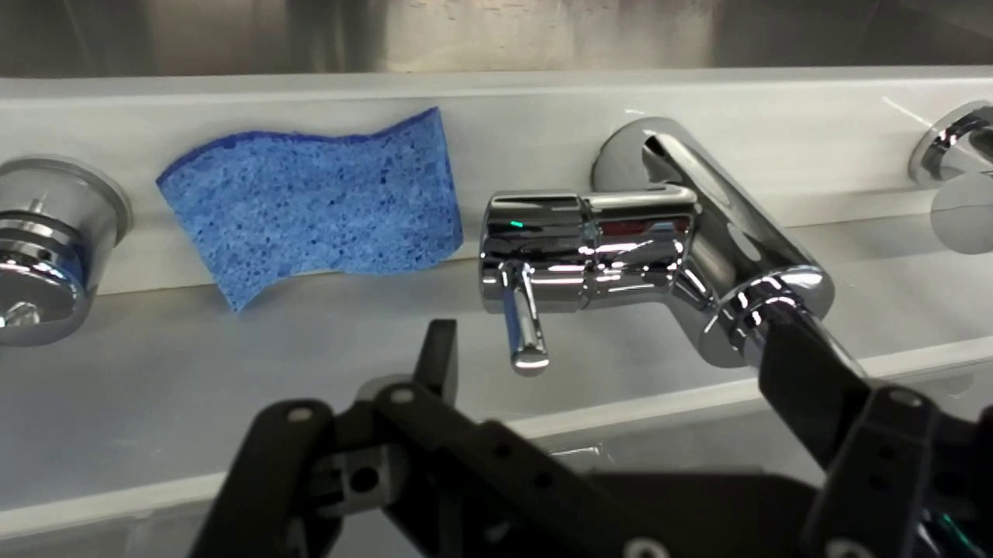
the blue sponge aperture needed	2.4 inches
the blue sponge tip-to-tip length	4.1 inches
